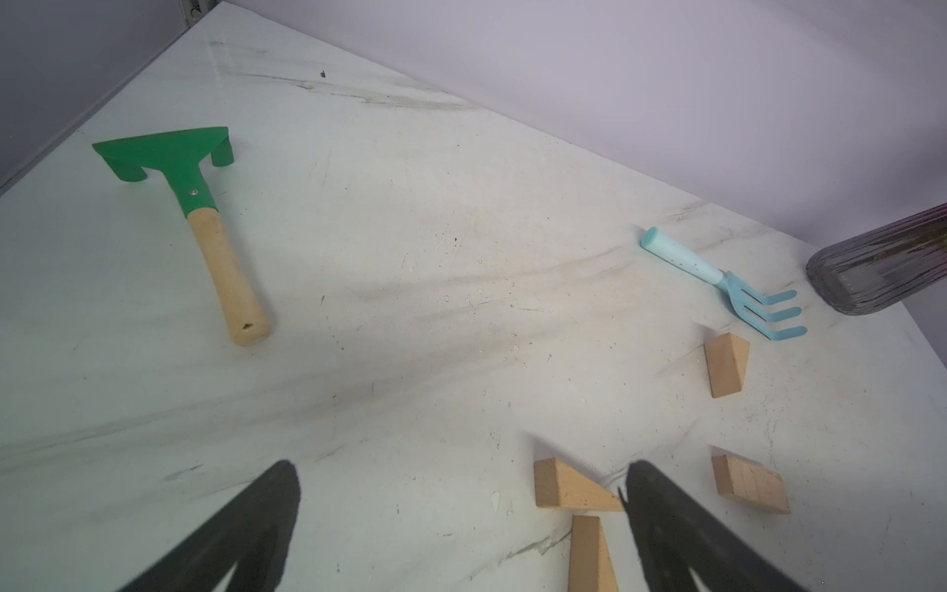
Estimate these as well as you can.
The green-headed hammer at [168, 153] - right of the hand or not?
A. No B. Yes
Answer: A
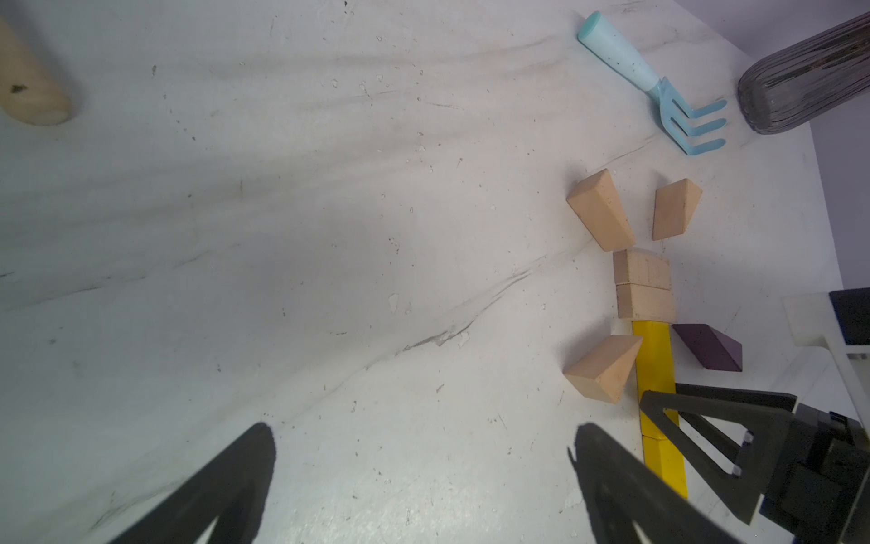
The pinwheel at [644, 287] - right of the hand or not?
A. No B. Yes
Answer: B
